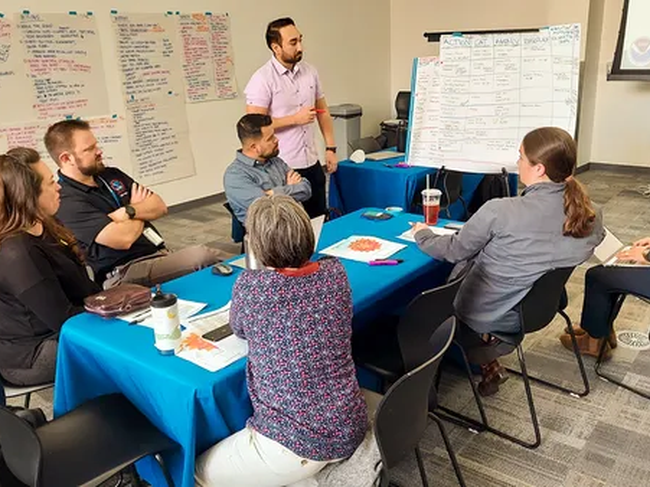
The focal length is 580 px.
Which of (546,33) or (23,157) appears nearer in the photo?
(23,157)

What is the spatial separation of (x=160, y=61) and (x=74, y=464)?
14.0 feet

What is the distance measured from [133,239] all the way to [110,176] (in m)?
0.34

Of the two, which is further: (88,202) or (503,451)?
(88,202)

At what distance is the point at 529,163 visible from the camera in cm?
197

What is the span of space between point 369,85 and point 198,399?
6.52 m

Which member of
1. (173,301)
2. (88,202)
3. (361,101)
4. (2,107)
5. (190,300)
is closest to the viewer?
(173,301)

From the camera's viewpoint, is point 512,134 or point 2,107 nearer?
point 512,134

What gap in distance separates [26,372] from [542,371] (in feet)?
6.68

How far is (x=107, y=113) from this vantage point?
478cm

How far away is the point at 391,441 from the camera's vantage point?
1297mm

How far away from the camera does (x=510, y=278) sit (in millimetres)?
1995

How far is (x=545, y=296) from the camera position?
198cm

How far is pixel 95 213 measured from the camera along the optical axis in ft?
8.06

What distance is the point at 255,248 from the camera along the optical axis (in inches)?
54.4

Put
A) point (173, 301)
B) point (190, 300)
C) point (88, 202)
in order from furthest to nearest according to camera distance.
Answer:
point (88, 202), point (190, 300), point (173, 301)

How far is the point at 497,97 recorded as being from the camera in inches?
116

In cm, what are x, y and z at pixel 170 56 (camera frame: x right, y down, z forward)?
(-133, -162, 513)

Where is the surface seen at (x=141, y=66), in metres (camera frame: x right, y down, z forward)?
(-1.52, -1.47, 4.95)

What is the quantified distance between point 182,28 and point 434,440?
4.33 m

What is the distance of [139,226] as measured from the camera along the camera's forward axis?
2543mm

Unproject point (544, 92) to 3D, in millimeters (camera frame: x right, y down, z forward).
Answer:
(1084, -745, 2822)

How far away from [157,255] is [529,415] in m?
1.76
